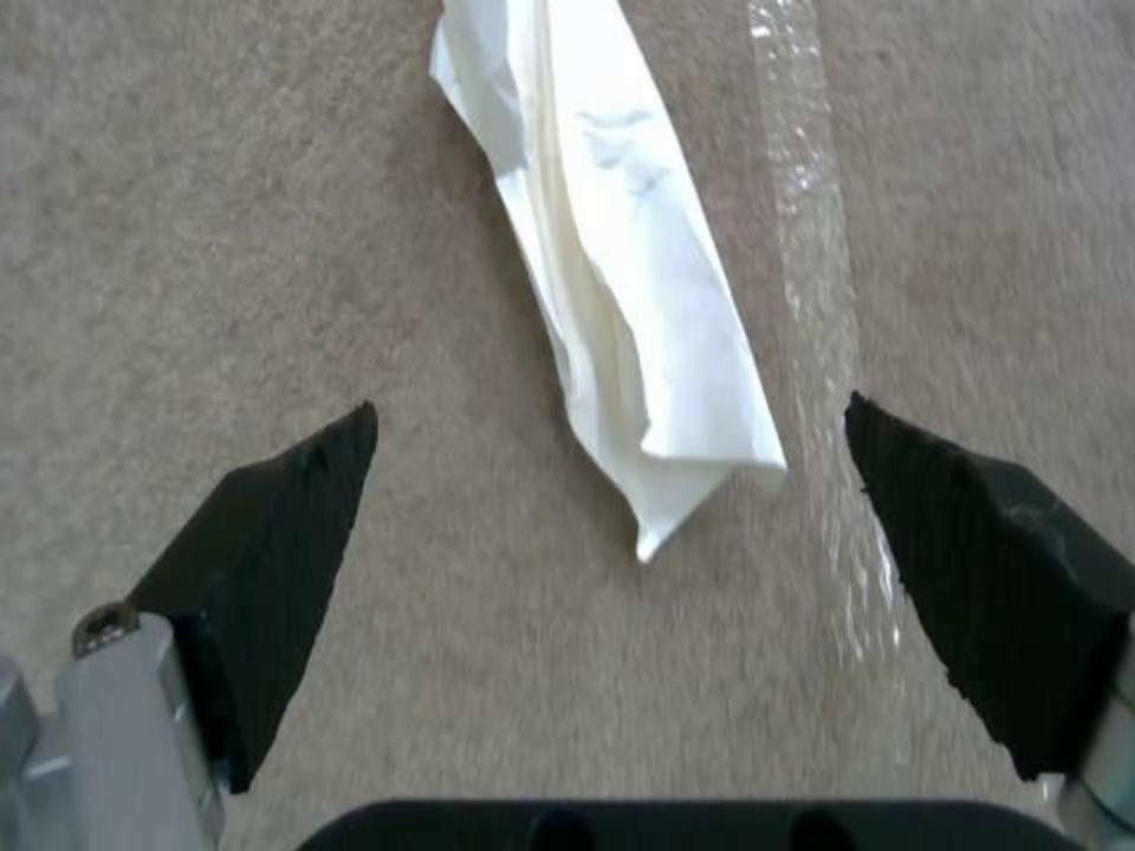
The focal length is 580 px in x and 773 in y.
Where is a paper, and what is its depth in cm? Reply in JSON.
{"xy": [616, 272], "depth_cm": 24.5}
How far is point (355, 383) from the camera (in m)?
0.263
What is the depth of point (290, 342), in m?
0.261
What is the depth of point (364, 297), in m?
0.267
